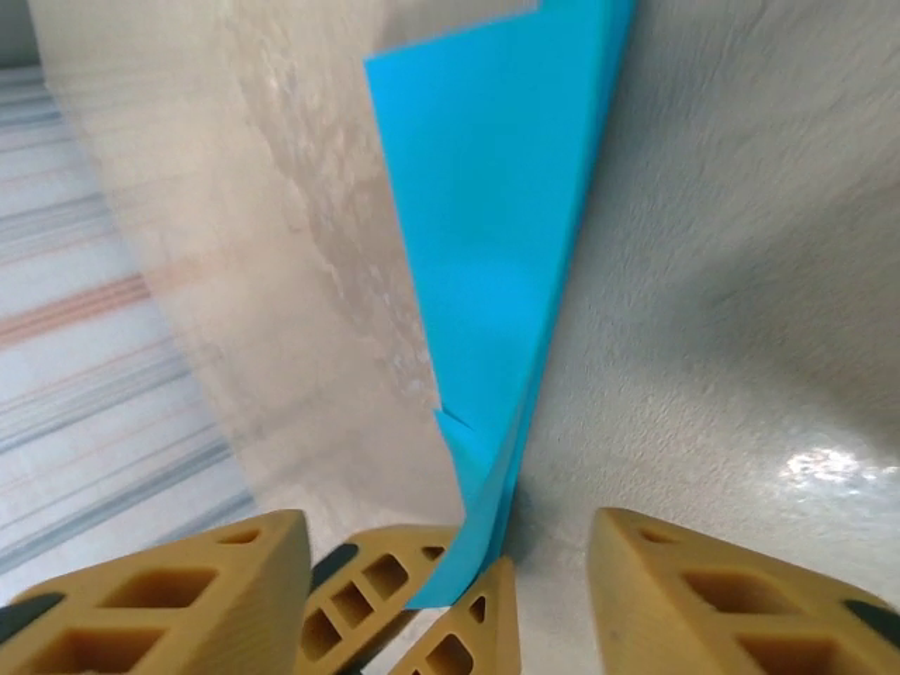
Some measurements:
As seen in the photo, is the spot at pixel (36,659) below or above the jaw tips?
Below.
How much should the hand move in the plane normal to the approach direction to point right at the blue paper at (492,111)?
0.8 cm right, 6.3 cm up.
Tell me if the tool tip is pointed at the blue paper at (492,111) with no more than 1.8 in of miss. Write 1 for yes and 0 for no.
0
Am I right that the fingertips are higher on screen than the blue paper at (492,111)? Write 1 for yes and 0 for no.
0.
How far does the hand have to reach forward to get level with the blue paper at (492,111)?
5.0 cm forward.
